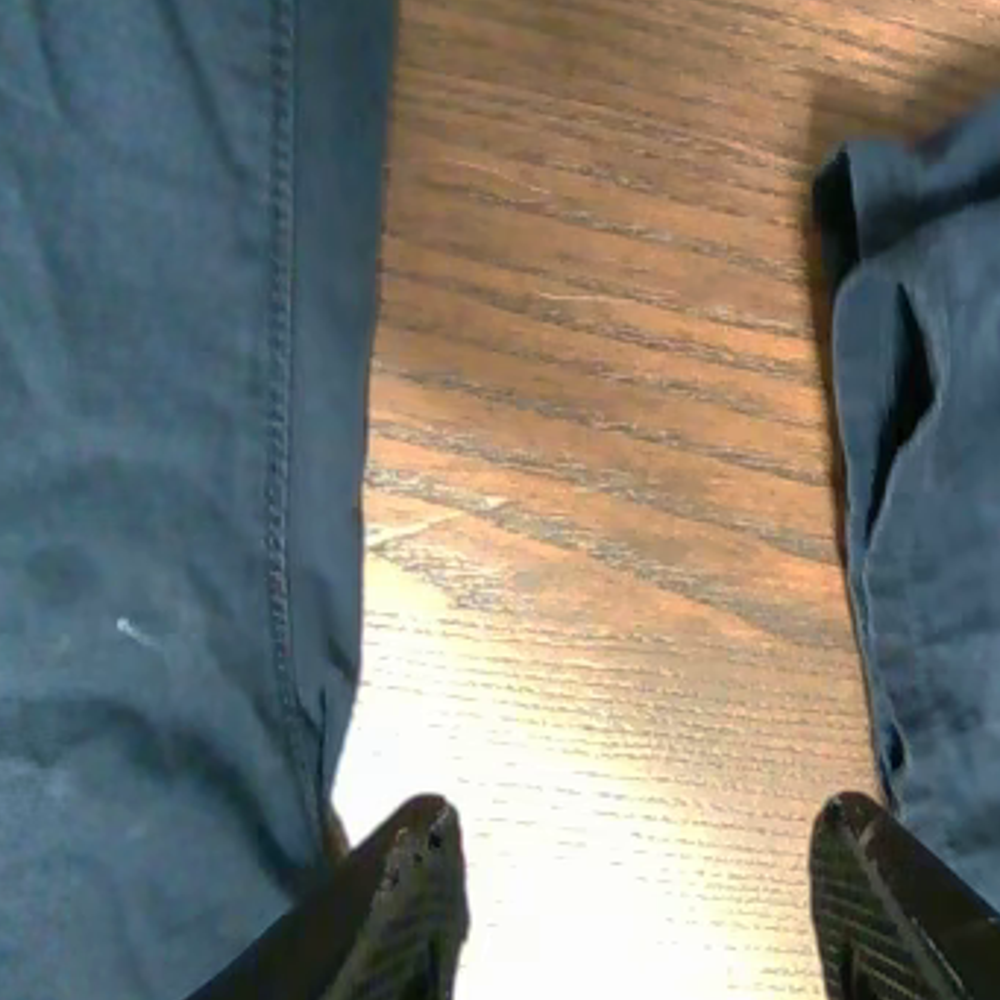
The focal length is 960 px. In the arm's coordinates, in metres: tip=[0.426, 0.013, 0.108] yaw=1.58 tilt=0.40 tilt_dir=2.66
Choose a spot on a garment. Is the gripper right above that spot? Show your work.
Garment: at (36, 171)
Spot straight below the gripper: (534, 605)
Gap right in the image: about -0.082 m
Gap up in the image: about 0.080 m
Image right, in the arm's axes = (cos(yaw), sin(yaw)) = (cos(1.58), sin(1.58)) = (-0.009, 1.000)
Image up, in the arm's axes = (-sin(yaw), cos(yaw)) = (-1.000, -0.009)
Move = gap right * image right + gap up * image up = -0.082 * (-0.009, 1.000) + 0.080 * (-1.000, -0.009) = (-0.079, -0.083) m
Target = tip + move = (0.426, 0.013) + (-0.079, -0.083) = (0.347, -0.070) m
Length of the move = sqrt((-0.079)^2 + (-0.083)^2) = 0.115 m
Lined up (within 0.02 m)? 0.115 >= 0.02, so no
